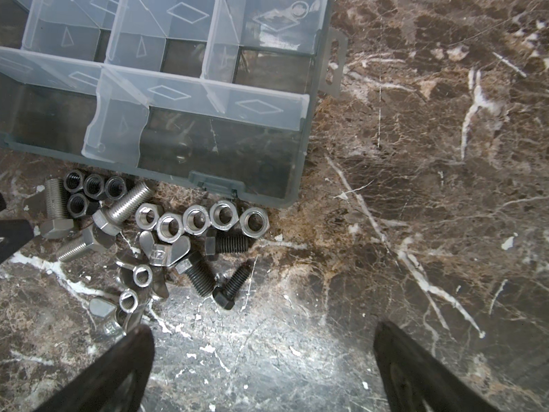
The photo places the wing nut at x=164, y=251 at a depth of 188 mm.
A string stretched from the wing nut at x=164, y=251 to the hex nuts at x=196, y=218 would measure 36 mm.
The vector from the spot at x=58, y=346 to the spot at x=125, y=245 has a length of 108 mm.
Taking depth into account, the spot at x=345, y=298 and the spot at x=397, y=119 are 144 mm apart.
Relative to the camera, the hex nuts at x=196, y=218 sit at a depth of 204 mm.
